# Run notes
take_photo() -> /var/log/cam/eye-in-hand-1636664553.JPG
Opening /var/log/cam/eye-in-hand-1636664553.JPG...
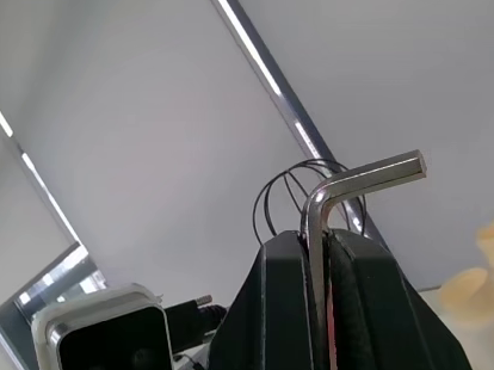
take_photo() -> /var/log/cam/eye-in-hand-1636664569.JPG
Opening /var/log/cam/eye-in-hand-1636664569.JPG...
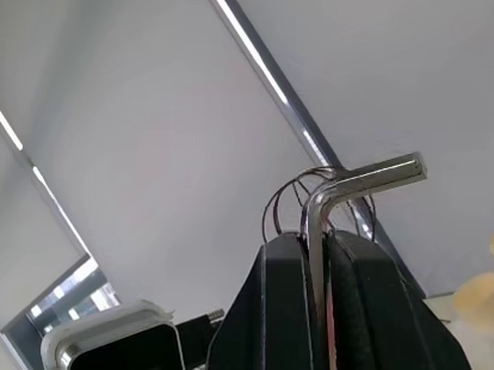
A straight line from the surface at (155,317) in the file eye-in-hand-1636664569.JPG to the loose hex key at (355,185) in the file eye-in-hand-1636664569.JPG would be 11.5 centimeters long.
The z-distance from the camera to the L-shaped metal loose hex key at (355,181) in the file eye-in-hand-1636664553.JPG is 8.8 centimeters.
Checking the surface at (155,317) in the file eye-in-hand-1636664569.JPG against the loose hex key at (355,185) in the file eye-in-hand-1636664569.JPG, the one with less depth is the loose hex key at (355,185) in the file eye-in-hand-1636664569.JPG.
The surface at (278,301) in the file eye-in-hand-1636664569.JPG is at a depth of 7.0 centimeters.
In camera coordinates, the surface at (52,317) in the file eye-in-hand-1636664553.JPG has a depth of 16.7 centimeters.
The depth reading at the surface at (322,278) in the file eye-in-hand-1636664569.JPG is 8.0 centimeters.
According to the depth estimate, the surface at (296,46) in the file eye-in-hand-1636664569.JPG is 90.3 centimeters from the camera.
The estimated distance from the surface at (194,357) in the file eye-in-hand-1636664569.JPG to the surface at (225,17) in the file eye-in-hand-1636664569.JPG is 94.8 centimeters.
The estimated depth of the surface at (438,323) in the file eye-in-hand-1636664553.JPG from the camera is 6.5 centimeters.
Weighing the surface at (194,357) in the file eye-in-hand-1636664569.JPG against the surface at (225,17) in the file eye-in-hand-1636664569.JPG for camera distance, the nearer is the surface at (194,357) in the file eye-in-hand-1636664569.JPG.
